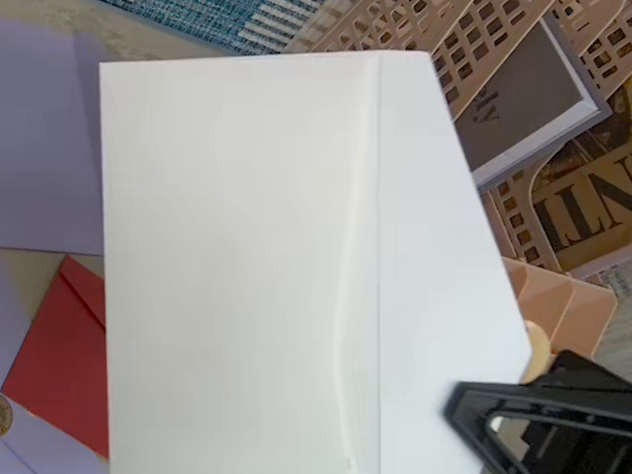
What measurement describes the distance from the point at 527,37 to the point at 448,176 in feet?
1.58

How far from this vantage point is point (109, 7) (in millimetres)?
588

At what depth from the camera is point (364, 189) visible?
21.3 centimetres

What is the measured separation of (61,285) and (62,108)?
6.22 inches

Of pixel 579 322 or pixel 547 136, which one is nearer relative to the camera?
pixel 547 136

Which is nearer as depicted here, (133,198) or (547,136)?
(133,198)

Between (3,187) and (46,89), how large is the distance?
0.11 m

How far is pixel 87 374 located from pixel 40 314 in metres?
0.05

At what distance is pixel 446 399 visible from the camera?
243mm

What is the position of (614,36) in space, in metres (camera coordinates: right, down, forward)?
(0.300, -0.203, 0.760)

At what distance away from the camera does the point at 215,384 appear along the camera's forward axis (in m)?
0.20

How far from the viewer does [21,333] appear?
37.2 centimetres

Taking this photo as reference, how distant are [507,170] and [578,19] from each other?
0.16 m

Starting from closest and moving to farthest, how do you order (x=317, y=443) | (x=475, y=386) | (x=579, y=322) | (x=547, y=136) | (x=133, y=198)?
(x=133, y=198) < (x=317, y=443) < (x=475, y=386) < (x=547, y=136) < (x=579, y=322)

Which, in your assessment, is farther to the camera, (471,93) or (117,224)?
(471,93)

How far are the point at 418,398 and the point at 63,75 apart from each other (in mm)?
408

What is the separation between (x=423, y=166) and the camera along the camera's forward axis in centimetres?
22.2

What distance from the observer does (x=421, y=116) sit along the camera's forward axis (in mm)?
218

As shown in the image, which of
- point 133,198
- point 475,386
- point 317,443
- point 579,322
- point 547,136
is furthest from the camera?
point 579,322

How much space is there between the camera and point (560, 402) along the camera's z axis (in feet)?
0.85

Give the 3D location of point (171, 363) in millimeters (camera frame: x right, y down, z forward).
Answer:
(-48, 39, 199)

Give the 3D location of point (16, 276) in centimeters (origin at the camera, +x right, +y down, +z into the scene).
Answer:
(-20.5, 2.7, 38.6)

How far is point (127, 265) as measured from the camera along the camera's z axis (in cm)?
19.3
